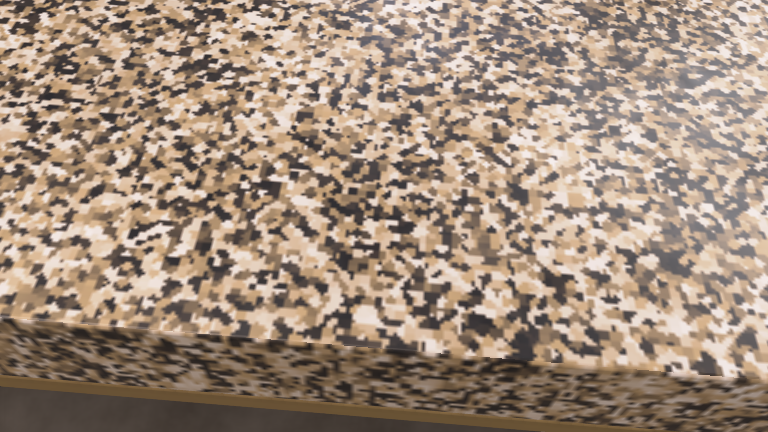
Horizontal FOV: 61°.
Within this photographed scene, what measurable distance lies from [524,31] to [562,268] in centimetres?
15.6

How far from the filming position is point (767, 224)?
0.939 ft

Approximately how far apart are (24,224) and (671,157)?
0.960 feet

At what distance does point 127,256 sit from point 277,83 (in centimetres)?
11.8

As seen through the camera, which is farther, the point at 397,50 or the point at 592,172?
the point at 397,50

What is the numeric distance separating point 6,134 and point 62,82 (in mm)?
39

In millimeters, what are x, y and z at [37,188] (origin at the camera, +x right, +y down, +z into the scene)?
(-152, -12, 284)

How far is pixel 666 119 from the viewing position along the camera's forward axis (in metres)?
0.324

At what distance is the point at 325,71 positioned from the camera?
1.103 feet

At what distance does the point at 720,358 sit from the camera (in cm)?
24.7

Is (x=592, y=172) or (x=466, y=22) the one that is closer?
(x=592, y=172)

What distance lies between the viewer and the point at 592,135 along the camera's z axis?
0.315 meters

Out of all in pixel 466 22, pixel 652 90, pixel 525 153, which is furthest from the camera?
pixel 466 22

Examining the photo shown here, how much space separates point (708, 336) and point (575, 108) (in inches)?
5.08

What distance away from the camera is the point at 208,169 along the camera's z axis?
0.294 metres

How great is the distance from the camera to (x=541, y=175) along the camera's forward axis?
0.299m

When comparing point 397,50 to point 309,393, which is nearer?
point 309,393

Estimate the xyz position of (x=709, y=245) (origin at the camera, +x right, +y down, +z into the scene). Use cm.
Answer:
(14.0, 1.3, 27.8)

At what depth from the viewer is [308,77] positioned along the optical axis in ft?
1.093

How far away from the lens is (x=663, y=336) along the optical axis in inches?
9.90

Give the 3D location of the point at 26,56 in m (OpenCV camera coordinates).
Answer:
(-0.185, -0.083, 0.335)

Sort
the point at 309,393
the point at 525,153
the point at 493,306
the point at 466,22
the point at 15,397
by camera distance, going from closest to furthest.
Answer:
1. the point at 493,306
2. the point at 309,393
3. the point at 525,153
4. the point at 466,22
5. the point at 15,397

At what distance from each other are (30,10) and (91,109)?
0.305 feet
